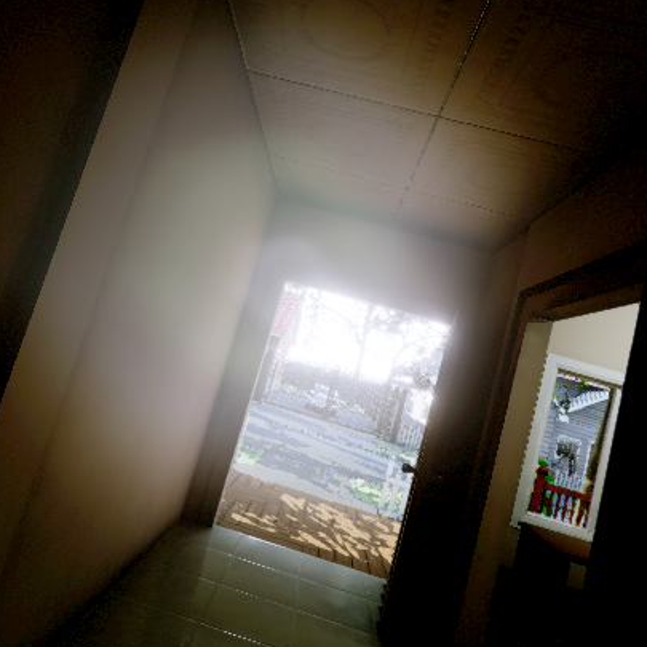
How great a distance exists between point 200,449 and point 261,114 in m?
2.61

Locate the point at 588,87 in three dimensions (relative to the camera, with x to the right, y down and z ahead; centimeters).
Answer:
(105, -94, 202)

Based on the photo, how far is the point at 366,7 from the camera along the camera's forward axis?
74.2 inches

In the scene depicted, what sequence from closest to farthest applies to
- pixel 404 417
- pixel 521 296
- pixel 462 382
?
pixel 521 296
pixel 462 382
pixel 404 417

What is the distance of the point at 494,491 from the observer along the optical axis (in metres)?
3.07

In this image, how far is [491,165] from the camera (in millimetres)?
2863

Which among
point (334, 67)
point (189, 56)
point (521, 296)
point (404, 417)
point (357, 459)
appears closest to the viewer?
point (189, 56)

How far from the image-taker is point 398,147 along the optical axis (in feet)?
9.65

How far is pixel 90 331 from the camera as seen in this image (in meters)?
1.70

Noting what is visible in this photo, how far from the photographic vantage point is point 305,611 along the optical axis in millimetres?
3269

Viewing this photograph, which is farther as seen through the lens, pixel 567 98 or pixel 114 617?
pixel 114 617

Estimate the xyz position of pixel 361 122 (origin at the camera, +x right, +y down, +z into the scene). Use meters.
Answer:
(0.21, -1.10, 2.76)

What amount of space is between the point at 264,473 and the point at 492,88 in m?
9.62

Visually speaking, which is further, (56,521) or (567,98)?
(567,98)

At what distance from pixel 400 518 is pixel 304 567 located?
595 centimetres

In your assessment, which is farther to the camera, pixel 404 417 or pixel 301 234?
pixel 404 417

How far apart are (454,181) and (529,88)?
1074mm

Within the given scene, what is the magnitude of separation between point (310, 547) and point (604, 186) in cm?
352

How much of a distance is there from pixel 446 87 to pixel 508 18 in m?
0.49

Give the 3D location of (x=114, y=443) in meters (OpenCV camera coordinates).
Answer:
(-0.91, 0.52, 2.22)

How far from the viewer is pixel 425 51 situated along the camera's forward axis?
205cm

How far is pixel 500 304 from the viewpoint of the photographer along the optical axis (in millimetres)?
3815

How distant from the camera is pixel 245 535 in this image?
4.22 m
